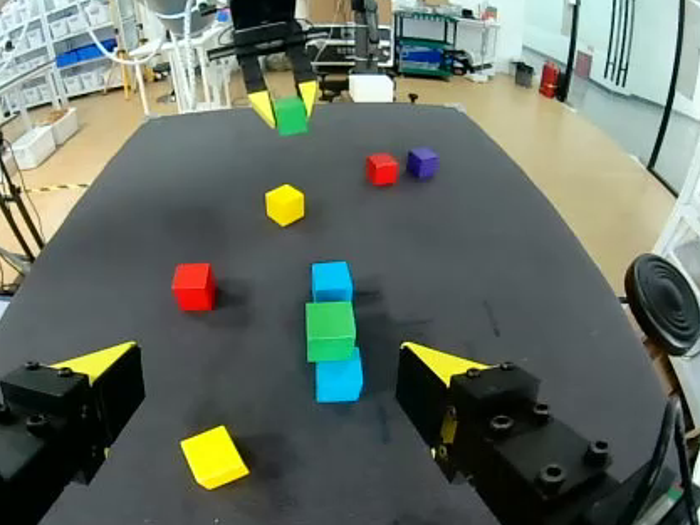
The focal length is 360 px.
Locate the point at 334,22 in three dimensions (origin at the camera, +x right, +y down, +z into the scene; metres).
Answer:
(-0.057, -2.663, 3.324)

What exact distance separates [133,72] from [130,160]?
4012 millimetres

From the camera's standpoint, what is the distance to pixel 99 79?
3212 millimetres

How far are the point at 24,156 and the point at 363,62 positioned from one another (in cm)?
284.3

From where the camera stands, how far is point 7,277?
1.11 metres

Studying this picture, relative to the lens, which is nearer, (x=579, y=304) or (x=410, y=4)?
(x=579, y=304)

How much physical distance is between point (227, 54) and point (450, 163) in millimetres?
351

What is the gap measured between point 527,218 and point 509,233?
53 mm

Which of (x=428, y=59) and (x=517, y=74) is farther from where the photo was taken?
(x=517, y=74)

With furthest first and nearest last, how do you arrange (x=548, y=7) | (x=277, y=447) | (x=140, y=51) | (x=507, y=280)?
(x=548, y=7) > (x=140, y=51) > (x=507, y=280) > (x=277, y=447)

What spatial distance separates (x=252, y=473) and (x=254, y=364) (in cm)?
8.9

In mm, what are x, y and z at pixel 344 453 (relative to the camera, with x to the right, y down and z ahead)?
(2, 130, 216)

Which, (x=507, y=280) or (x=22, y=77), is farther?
(x=22, y=77)

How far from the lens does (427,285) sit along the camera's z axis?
0.33 meters

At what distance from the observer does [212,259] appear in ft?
1.11

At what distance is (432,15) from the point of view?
10.950ft

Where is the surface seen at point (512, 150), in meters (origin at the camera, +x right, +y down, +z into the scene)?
(1.259, -0.792, 2.384)

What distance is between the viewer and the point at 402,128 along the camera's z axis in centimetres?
59.5

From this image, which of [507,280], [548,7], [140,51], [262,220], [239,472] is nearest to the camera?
[239,472]

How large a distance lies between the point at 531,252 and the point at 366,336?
224mm

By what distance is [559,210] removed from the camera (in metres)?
1.87

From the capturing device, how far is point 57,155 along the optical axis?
2107 millimetres

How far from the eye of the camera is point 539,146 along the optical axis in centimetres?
248.3
